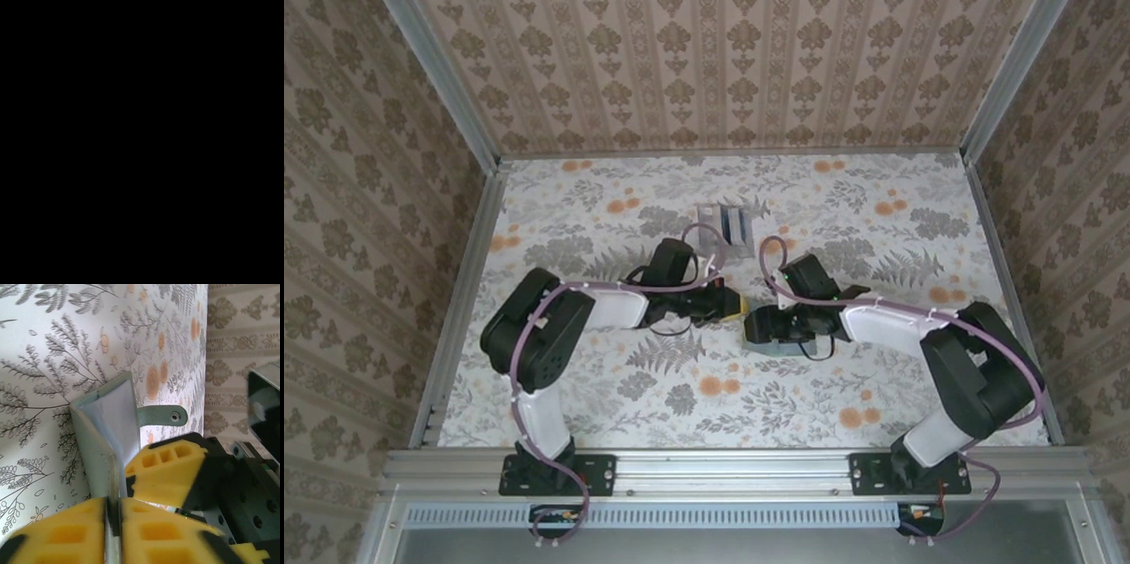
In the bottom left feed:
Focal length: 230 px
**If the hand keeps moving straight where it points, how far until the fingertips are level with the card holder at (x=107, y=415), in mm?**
around 83 mm

